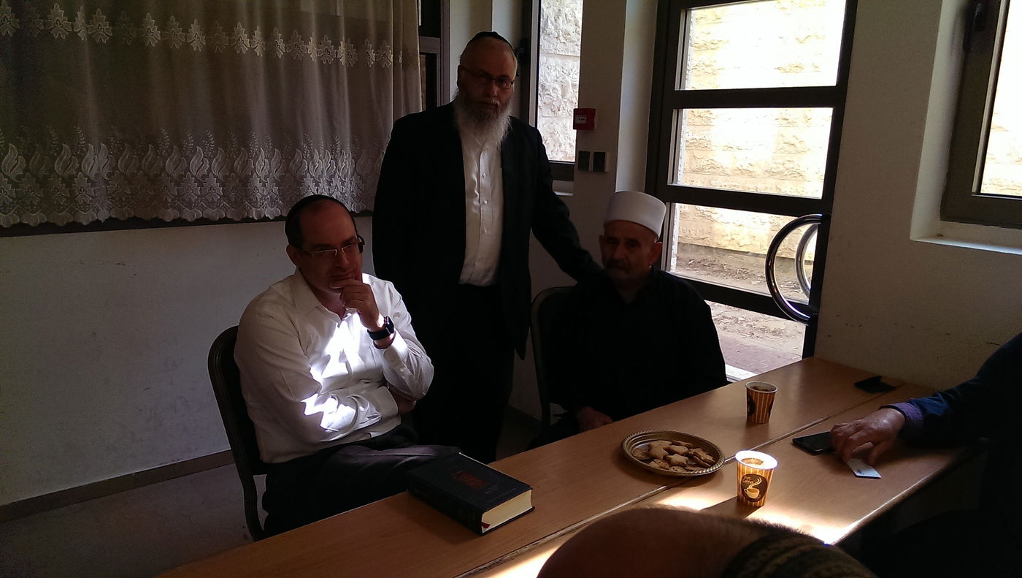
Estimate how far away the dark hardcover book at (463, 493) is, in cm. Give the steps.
Endpoints: (416, 468), (521, 516)
True size ≈ 23.0 cm
Size in the image = √((521 - 416)² + (516 - 468)²) = 115 px
Focal length ≈ 760 px
Depth = focal length × true size / size in the image = 760 × 23.0 / 115 = 152.0 cm
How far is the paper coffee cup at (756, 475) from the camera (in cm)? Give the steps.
Endpoints: (756, 450), (756, 508)
True size ≈ 11.7 cm
Size in the image = 508 - 450 = 58 px
Depth = focal length × true size / size in the image = 760 × 11.7 / 58 = 153.3 cm
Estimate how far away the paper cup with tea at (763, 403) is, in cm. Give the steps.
Endpoints: (760, 381), (760, 424)
True size ≈ 11.3 cm
Size in the image = 424 - 381 = 43 px
Depth = focal length × true size / size in the image = 760 × 11.3 / 43 = 199.7 cm
